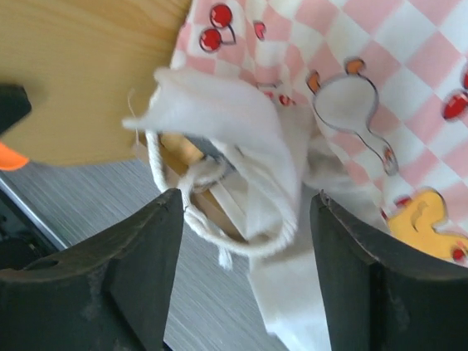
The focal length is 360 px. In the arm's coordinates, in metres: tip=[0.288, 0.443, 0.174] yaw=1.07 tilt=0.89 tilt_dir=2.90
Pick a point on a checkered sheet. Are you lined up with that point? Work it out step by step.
Checkered sheet: pixel (439, 48)
Where the gripper would land if lowered vertically: (265, 191)
Offset right in the picture ≈ 0.073 m
Offset up in the picture ≈ 0.056 m
Picture right, in the arm's axes = (cos(yaw), sin(yaw)) = (cos(1.07), sin(1.07)) = (0.480, 0.877)
Picture up, in the arm's axes = (-sin(yaw), cos(yaw)) = (-0.877, 0.480)
Move = offset right × picture right + offset up × picture up = 0.073 × (0.480, 0.877) + 0.056 × (-0.877, 0.480) = (-0.014, 0.091) m
New position = tip + move = (0.288, 0.443) + (-0.014, 0.091) = (0.274, 0.534) m
Length of the move = √((-0.014)² + 0.091²) = 0.092 m
Lined up (within 0.02 m)? 0.092 ≥ 0.02, so no
